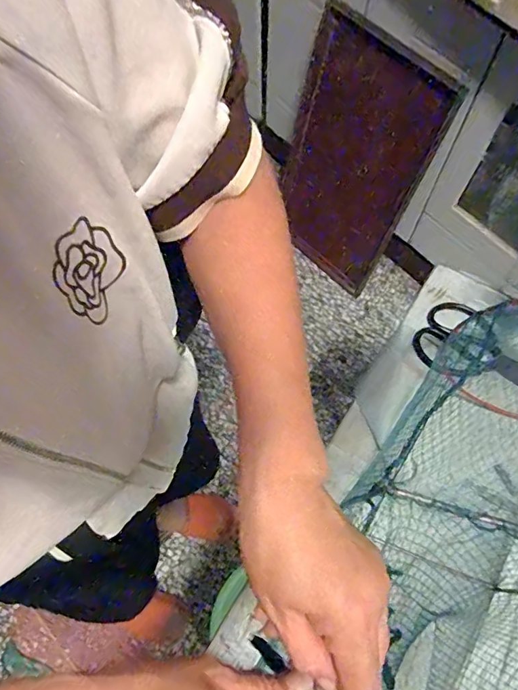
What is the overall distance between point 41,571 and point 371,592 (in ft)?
0.97

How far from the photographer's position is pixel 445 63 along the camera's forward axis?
39.74 inches

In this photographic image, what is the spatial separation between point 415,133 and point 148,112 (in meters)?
1.08

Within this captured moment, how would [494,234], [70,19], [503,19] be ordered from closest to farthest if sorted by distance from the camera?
[70,19] < [503,19] < [494,234]

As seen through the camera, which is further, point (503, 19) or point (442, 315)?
point (503, 19)

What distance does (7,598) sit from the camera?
346 mm

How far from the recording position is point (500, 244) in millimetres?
1172

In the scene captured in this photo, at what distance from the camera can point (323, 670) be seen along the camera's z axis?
215 mm

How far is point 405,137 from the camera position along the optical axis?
1191 mm

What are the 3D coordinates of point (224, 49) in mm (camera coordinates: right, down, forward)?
(-16, -134, 242)

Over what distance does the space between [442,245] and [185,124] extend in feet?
3.91

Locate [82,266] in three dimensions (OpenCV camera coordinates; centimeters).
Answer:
(-8.6, -3.5, 23.6)

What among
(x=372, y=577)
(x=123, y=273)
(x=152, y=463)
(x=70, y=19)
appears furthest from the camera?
(x=152, y=463)

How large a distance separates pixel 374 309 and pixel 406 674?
1115 mm

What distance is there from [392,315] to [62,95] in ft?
4.37

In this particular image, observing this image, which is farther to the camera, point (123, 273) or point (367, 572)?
point (123, 273)

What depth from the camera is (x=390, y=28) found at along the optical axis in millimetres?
1051

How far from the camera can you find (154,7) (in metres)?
0.23

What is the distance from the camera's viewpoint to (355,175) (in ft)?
4.35

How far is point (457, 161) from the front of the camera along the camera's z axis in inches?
44.85

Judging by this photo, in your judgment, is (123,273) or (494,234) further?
(494,234)

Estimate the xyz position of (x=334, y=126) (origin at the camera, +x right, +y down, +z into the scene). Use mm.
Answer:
(193, -535, 1283)

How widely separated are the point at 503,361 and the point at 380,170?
2.714ft
